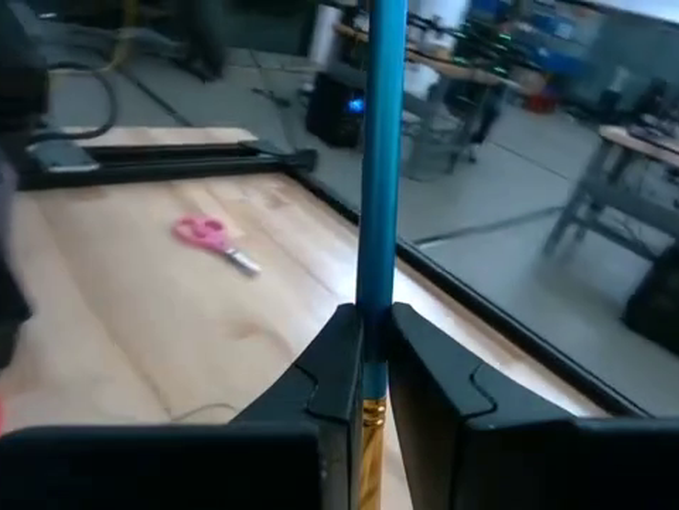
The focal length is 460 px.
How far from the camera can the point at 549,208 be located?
3.736 meters

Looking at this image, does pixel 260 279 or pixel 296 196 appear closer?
pixel 260 279

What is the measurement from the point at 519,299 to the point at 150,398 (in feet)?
7.452

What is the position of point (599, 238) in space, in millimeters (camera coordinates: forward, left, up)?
(3340, -1890, 118)

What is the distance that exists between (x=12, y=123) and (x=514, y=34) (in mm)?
4269

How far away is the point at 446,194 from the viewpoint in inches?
131.50

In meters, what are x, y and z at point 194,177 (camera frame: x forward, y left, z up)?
(0.632, 0.199, 0.106)

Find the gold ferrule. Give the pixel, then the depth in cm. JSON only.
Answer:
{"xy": [372, 448], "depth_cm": 11.3}

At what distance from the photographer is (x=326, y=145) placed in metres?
3.562

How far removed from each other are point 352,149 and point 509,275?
1.692 m

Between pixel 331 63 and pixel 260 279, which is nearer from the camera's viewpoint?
pixel 260 279

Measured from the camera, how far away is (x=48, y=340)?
0.339 m

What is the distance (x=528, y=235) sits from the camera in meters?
3.084

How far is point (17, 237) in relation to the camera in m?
0.429

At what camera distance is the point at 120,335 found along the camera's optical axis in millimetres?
364

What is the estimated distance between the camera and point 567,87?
4713 millimetres

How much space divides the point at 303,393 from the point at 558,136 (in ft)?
17.411

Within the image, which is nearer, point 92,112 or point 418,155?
point 92,112
